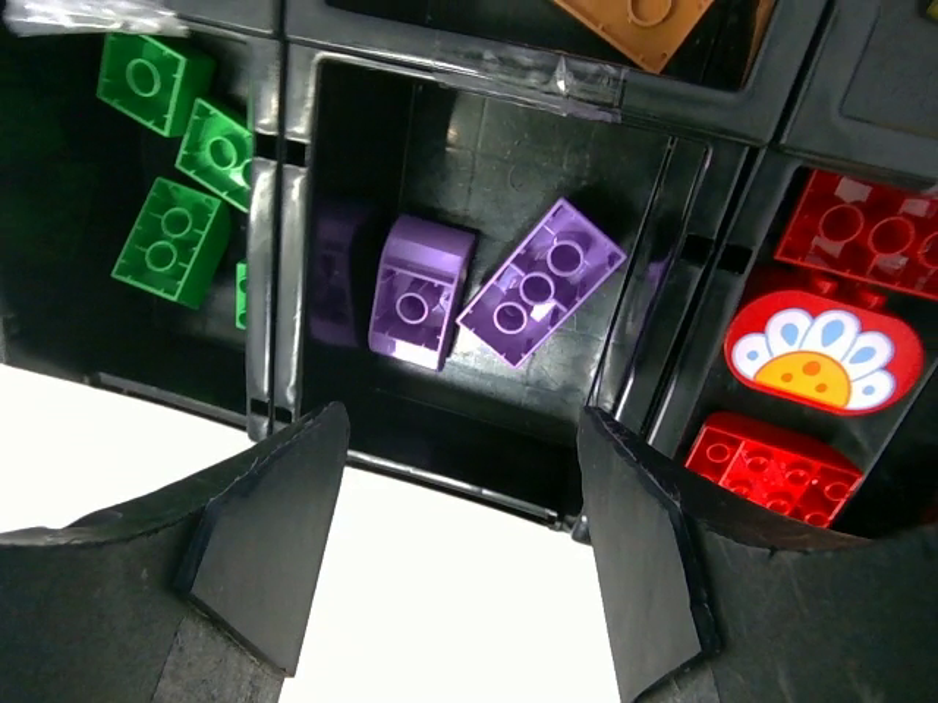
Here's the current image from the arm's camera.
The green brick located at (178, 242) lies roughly 6.7 inches from the fingertips.
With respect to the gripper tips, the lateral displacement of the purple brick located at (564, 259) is 1.4 inches to the right.
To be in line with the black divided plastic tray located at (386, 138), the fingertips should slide 1.1 inches to the left.
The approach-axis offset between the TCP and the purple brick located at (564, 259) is 3.1 inches.
